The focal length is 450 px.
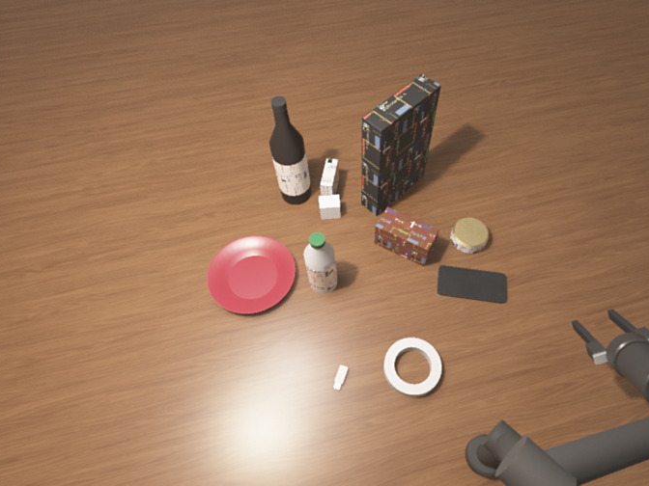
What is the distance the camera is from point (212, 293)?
1006mm

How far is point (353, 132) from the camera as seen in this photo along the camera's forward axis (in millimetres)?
1258

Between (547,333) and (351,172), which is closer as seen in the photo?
(547,333)

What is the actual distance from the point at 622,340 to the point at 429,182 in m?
0.606

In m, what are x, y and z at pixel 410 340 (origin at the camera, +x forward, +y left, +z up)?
(0.918, -0.178, -0.202)

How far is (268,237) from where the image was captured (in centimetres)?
106.9

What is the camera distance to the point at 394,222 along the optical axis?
100.3 centimetres

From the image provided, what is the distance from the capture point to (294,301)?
1.008 meters

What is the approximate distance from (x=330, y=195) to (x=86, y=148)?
69.8 cm

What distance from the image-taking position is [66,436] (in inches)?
35.44

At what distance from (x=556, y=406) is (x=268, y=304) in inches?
24.48

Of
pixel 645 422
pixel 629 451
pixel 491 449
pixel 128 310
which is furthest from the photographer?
pixel 128 310

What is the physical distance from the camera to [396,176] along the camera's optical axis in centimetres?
104.1

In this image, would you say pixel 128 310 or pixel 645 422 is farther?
pixel 128 310

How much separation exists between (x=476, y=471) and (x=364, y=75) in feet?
3.630

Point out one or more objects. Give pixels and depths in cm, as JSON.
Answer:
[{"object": "bottle", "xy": [321, 264], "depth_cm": 89.8}, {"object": "can", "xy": [469, 235], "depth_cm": 102.3}, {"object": "block", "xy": [329, 206], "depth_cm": 107.3}]

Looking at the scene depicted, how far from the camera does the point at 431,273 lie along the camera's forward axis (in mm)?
1019

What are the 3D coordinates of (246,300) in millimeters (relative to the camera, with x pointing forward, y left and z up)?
(1011, 170, -126)
